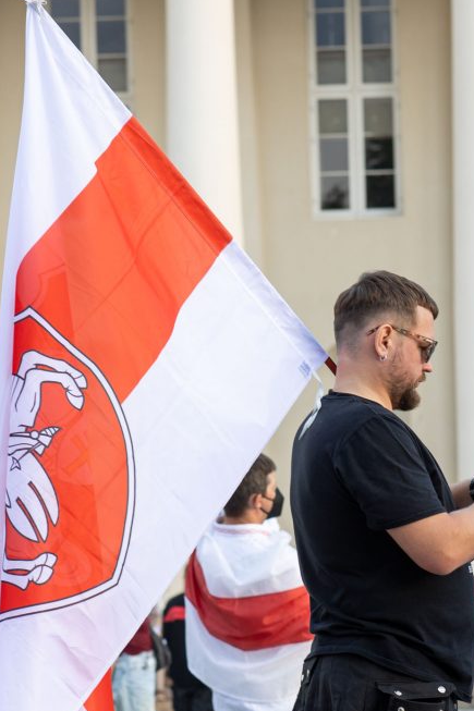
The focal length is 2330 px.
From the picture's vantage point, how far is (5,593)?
5.65 meters

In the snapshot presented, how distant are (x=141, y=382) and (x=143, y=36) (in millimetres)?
26876

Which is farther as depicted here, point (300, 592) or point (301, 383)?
point (300, 592)

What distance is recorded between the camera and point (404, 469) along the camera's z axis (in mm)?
5248

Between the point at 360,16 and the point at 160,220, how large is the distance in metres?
26.9

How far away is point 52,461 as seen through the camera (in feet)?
18.7

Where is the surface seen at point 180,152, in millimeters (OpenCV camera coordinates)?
(-692, -2474, 28803)

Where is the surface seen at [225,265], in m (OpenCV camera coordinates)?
(-0.03, -0.23, 5.95)

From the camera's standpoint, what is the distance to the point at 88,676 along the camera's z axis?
220 inches

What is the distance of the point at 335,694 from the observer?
5.35m

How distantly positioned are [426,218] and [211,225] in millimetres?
26353

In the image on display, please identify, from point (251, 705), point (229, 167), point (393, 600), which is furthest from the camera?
point (229, 167)

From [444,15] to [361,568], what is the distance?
2731 cm

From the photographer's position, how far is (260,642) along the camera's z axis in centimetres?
897

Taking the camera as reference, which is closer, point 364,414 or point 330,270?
point 364,414

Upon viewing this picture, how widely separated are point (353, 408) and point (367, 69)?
27.3m

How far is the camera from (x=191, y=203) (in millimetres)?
6017

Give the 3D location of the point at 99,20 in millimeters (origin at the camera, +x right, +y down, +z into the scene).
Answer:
(-1884, -4598, 32462)

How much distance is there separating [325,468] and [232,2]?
1023 inches

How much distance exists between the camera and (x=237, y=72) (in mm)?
31928

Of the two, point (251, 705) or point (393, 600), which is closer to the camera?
point (393, 600)

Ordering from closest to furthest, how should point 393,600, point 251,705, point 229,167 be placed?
1. point 393,600
2. point 251,705
3. point 229,167

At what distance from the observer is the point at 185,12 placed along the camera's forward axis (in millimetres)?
29129
